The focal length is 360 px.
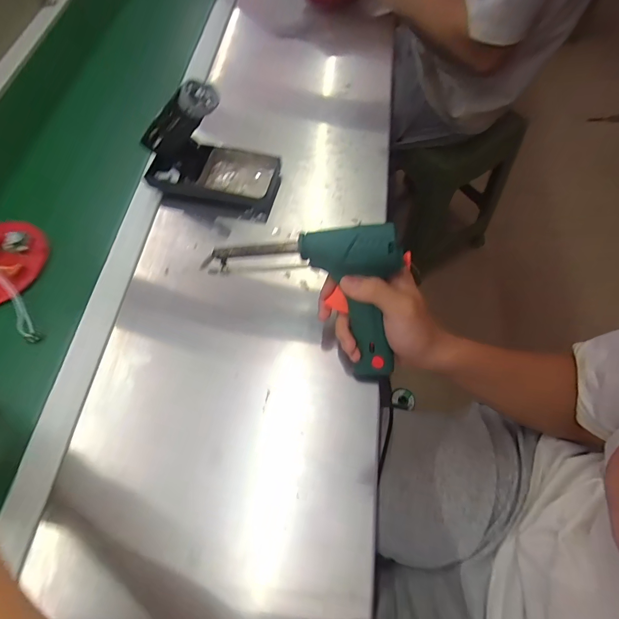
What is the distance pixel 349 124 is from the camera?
6.427ft

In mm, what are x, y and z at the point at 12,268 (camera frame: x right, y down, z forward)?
(-353, -48, 430)

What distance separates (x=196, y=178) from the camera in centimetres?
48.7

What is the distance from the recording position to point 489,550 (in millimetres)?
384

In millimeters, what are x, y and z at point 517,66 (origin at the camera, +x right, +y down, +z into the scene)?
(371, -434, 647)

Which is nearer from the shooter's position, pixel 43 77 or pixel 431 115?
pixel 43 77

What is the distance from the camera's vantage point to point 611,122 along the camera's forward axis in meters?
1.41

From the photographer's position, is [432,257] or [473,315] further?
[473,315]

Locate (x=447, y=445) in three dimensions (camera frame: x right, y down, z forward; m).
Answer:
(0.166, 0.163, 0.435)

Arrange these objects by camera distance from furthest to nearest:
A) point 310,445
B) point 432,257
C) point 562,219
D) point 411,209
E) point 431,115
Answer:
point 562,219 → point 432,257 → point 411,209 → point 431,115 → point 310,445

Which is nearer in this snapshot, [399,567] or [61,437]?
[61,437]

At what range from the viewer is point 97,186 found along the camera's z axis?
2.484ft

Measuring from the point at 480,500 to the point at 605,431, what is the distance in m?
0.14

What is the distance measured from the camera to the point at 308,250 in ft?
1.09

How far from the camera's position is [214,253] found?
1.165ft

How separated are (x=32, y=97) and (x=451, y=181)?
0.87 metres

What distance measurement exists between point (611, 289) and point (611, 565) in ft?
5.26

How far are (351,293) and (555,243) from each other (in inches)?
62.39

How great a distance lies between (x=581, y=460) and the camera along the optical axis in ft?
1.32

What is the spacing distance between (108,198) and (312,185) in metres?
0.53

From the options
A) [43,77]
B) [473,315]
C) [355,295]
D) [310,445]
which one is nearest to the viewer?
[355,295]

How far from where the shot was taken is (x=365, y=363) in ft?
1.16

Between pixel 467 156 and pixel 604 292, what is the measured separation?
1.17 m
